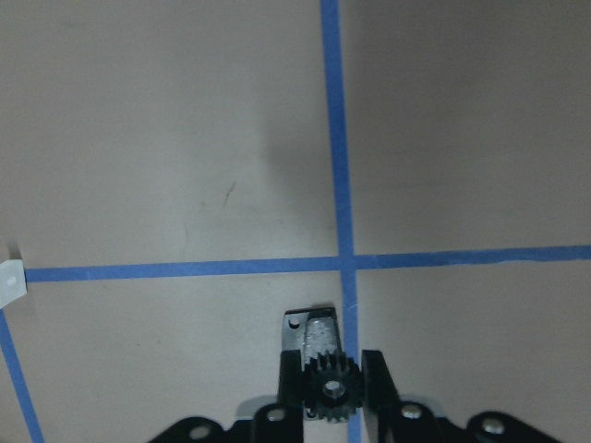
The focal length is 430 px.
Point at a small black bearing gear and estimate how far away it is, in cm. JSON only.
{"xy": [331, 374], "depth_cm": 14.3}
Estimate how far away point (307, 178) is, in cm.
26.3
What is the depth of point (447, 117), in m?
0.250
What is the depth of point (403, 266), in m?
0.278
